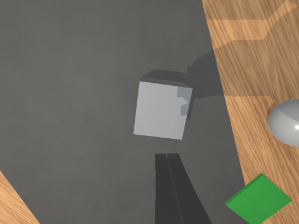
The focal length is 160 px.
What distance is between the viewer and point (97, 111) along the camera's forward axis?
0.717ft

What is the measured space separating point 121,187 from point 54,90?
170 mm

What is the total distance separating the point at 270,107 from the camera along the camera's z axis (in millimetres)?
222

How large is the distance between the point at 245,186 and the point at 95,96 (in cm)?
26.3

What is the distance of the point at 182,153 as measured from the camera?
0.24 m

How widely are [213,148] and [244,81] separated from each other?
10.1cm

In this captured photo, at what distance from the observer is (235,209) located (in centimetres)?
26.5

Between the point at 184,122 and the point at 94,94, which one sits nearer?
the point at 184,122

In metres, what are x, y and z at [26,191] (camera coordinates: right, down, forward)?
(-0.190, 0.122, 0.253)

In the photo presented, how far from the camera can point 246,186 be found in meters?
0.26

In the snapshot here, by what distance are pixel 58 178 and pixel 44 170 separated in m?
0.02

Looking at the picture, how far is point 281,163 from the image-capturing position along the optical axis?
248mm

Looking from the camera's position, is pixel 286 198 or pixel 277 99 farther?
pixel 286 198

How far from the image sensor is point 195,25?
19.0 centimetres

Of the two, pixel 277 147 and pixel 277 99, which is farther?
pixel 277 147

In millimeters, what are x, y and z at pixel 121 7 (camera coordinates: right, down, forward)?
(-32, -117, 184)

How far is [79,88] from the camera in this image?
0.21m
